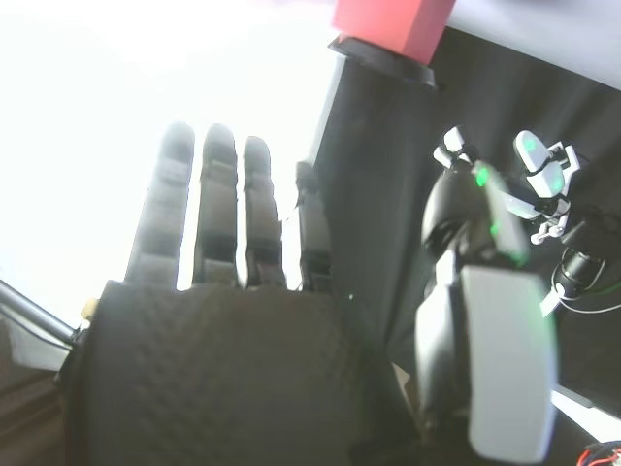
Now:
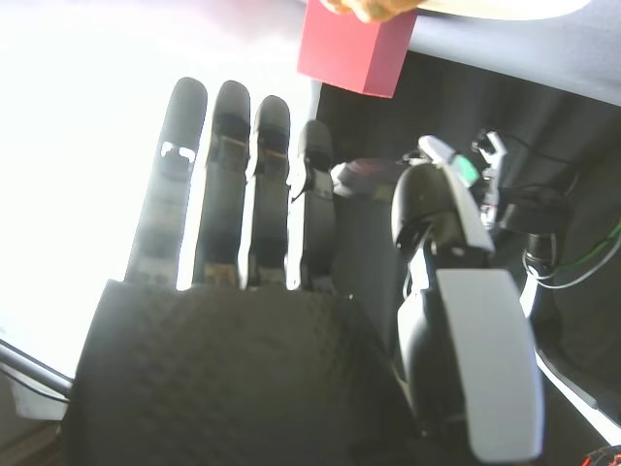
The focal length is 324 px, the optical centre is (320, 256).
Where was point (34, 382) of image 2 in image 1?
[34, 327]
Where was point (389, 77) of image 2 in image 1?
[430, 40]
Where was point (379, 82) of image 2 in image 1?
[421, 40]
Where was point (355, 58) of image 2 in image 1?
[398, 14]
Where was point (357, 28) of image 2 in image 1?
out of view
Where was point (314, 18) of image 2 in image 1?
out of view
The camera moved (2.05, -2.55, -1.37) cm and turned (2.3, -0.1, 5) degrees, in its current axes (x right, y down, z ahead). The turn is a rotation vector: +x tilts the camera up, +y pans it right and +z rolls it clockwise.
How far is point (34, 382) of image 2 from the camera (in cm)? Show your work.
Same point in image 1: (34, 327)
Lens distortion: too large to triangulate
Estimated depth: about 36.3 cm
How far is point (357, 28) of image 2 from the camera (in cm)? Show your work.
Same point in image 1: out of view, so can't triangulate
Estimated depth: about 32.4 cm
